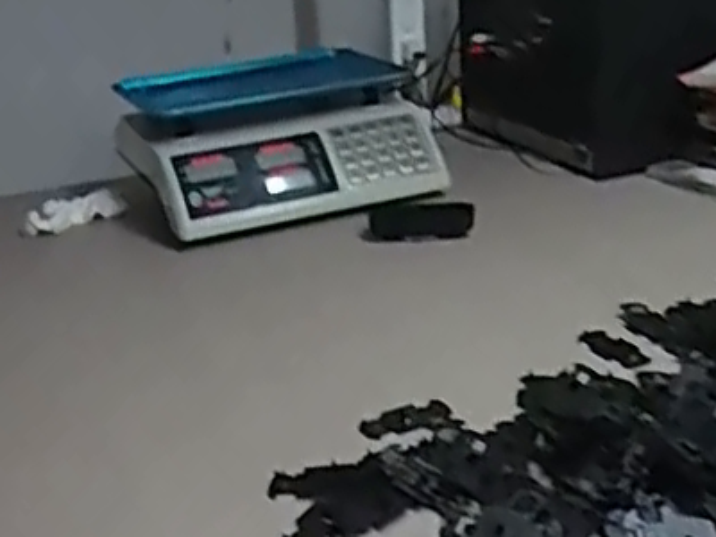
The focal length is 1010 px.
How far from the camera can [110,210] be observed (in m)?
1.233

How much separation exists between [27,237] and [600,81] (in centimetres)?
68.7

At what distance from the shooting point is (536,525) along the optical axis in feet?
1.801

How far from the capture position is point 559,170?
4.174 ft

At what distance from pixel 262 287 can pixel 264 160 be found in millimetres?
200

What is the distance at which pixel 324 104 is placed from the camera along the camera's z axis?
1.223 meters

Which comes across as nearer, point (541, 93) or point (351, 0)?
point (541, 93)

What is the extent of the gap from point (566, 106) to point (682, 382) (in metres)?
0.579

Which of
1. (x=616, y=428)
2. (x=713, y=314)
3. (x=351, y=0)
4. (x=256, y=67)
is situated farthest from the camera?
(x=351, y=0)

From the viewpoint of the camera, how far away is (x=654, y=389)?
72.3cm

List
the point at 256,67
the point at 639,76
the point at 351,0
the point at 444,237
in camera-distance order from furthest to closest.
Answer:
1. the point at 351,0
2. the point at 256,67
3. the point at 639,76
4. the point at 444,237

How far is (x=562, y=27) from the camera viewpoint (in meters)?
1.213

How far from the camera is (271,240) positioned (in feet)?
3.642

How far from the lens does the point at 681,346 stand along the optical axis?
0.797m

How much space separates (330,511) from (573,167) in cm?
72.2

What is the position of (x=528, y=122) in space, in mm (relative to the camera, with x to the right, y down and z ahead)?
(217, -185, 1299)

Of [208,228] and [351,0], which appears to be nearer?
[208,228]

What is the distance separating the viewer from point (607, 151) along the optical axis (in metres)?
1.224

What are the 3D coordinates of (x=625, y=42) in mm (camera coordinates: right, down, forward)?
(309, -262, 1187)

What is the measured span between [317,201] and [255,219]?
0.075 meters

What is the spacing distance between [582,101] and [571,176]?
95 mm

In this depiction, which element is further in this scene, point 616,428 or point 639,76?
point 639,76

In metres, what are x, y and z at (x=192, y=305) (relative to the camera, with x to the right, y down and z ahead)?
(-0.157, 0.035, 0.956)
